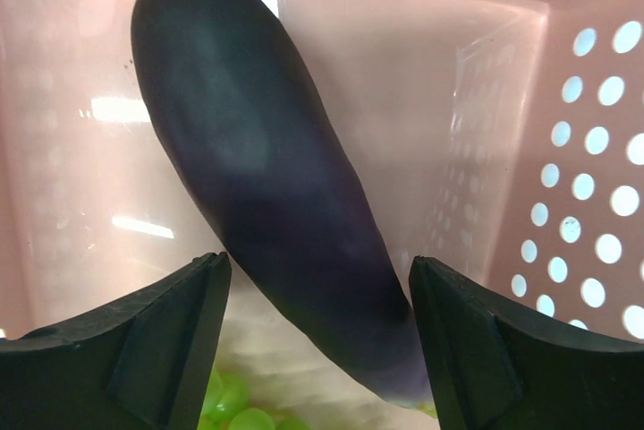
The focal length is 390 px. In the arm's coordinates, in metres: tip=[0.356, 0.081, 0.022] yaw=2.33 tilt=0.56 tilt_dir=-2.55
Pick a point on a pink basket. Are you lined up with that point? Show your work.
Pink basket: pixel (630, 134)
Where the gripper would land: (318, 262)
Offset right in the picture ≈ 0.086 m
Offset up in the picture ≈ 0.052 m
Picture right, in the arm's axes = (cos(yaw), sin(yaw)) = (cos(2.33), sin(2.33)) = (-0.688, 0.725)
Picture up, in the arm's axes = (-sin(yaw), cos(yaw)) = (-0.725, -0.688)
Move = offset right × picture right + offset up × picture up = 0.086 × (-0.688, 0.725) + 0.052 × (-0.725, -0.688) = (-0.097, 0.027) m
Target = tip + move = (0.356, 0.081) + (-0.097, 0.027) = (0.259, 0.108) m
Length of the move = √((-0.097)² + 0.027²) = 0.101 m
Lined up (within 0.02 m)? 0.101 ≥ 0.02, so no
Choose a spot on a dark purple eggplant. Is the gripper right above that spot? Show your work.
Dark purple eggplant: pixel (281, 188)
Where the gripper would land: (318, 262)
Offset right in the picture ≈ -0.013 m
Offset up in the picture ≈ 0.037 m
Picture right, in the arm's axes = (cos(yaw), sin(yaw)) = (cos(2.33), sin(2.33)) = (-0.688, 0.725)
Picture up, in the arm's axes = (-sin(yaw), cos(yaw)) = (-0.725, -0.688)
Move = offset right × picture right + offset up × picture up = -0.013 × (-0.688, 0.725) + 0.037 × (-0.725, -0.688) = (-0.018, -0.035) m
Target = tip + move = (0.356, 0.081) + (-0.018, -0.035) = (0.338, 0.046) m
Length of the move = √((-0.018)² + (-0.035)²) = 0.039 m
Lined up (within 0.02 m)? 0.039 ≥ 0.02, so no
